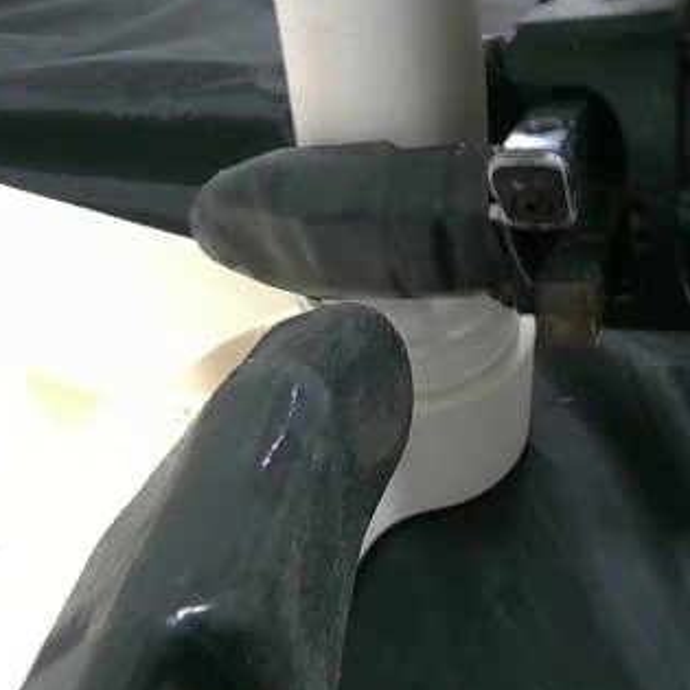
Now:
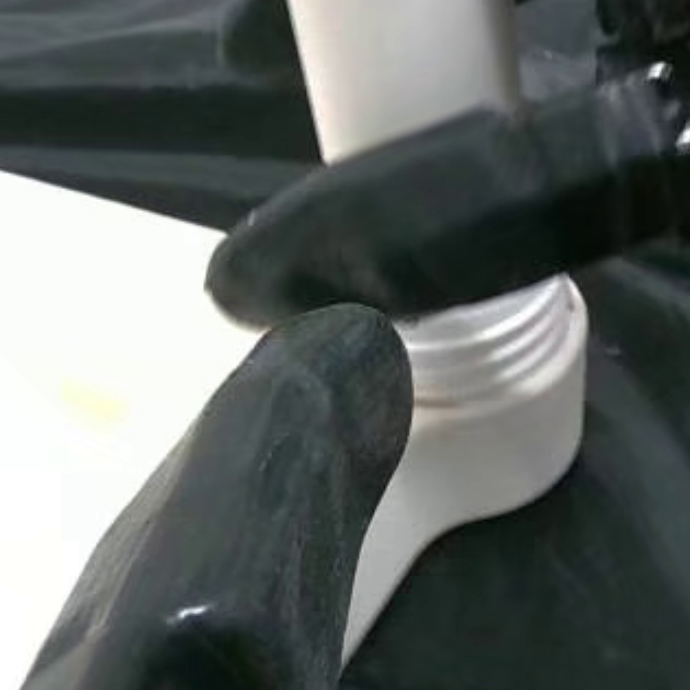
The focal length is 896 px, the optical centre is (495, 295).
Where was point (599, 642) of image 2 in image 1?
out of view
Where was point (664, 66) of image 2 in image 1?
moved
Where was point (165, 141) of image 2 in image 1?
[134, 169]
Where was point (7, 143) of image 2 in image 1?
out of view
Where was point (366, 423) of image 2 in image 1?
on the gripper
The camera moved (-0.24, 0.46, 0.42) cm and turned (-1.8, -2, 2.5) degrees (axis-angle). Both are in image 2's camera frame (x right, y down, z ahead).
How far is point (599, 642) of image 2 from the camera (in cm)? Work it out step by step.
In image 1: out of view, so can't triangulate
Estimated depth ≈ 15.5 cm
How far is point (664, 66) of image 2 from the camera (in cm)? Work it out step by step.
In image 1: it moved, so can't triangulate
Estimated depth ≈ 13.2 cm
